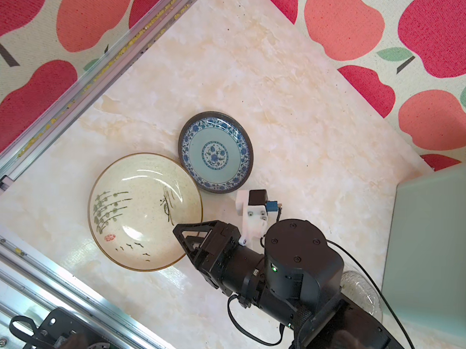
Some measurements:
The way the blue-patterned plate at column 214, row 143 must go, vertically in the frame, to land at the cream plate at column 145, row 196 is down.
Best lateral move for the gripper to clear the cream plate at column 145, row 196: right.
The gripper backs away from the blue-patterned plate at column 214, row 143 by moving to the left.
